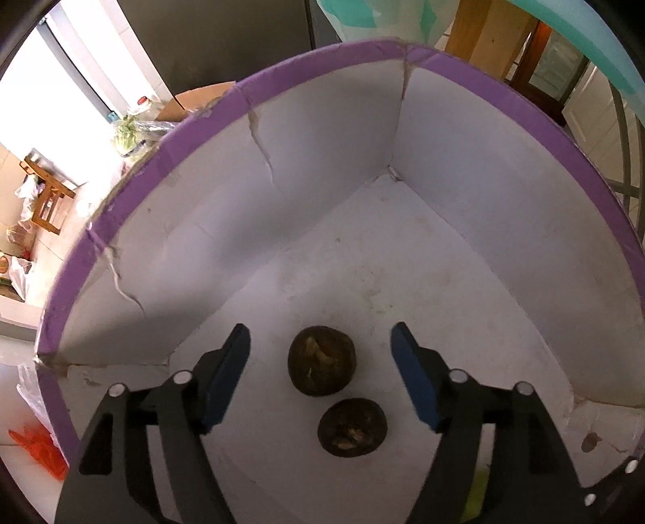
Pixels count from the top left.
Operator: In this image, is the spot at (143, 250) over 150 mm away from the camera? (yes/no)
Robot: no
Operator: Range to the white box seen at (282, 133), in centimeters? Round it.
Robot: It's roughly 11 cm from the lens.
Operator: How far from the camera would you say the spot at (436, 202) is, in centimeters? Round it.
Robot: It's 17 cm away.
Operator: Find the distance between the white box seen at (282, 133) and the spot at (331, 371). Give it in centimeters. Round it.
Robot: Somewhere around 12 cm.
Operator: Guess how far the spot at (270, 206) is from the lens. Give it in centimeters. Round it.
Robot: Close to 14 cm.
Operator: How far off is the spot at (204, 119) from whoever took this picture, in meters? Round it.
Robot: About 0.08 m.
